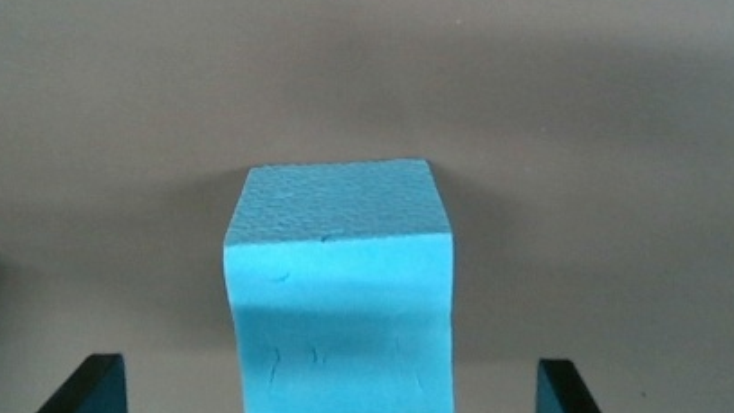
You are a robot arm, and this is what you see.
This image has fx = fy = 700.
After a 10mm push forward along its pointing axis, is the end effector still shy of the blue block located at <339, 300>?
Yes

